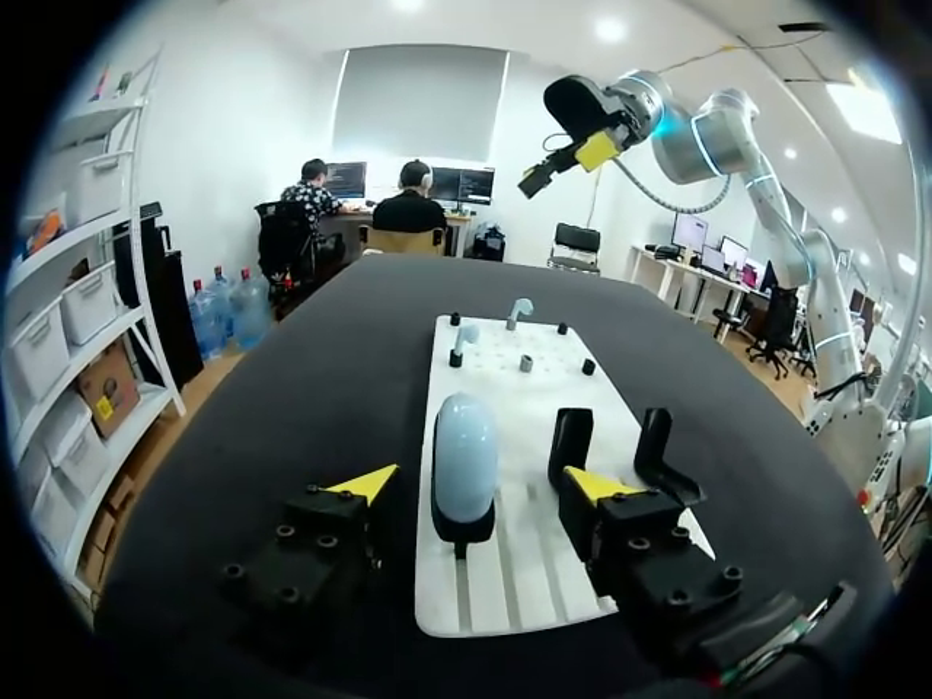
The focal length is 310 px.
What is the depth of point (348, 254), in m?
2.088
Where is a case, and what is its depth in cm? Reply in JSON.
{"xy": [463, 456], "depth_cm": 10.5}
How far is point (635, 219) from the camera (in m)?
2.482
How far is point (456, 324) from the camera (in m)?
0.322
